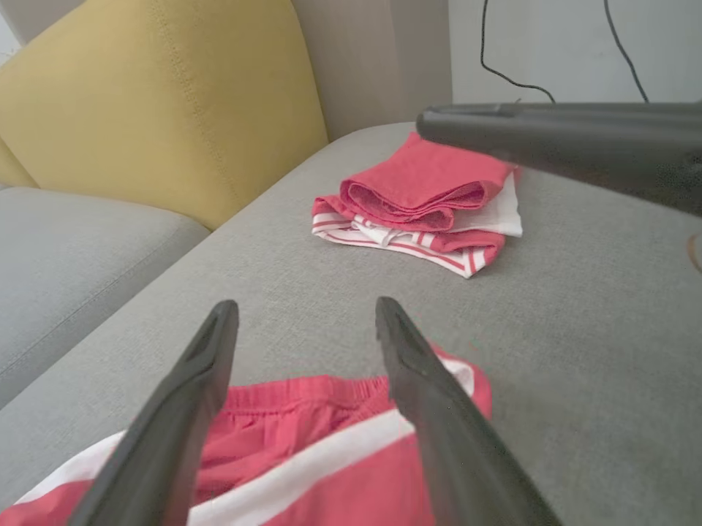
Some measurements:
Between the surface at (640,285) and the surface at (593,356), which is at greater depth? The surface at (640,285)
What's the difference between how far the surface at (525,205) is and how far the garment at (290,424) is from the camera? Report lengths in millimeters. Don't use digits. One hundred fifty-four millimetres
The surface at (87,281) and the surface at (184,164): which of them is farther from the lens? The surface at (184,164)
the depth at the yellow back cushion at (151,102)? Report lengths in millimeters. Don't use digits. Five hundred twenty-two millimetres
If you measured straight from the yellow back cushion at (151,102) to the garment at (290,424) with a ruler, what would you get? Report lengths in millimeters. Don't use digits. Five hundred forty-seven millimetres
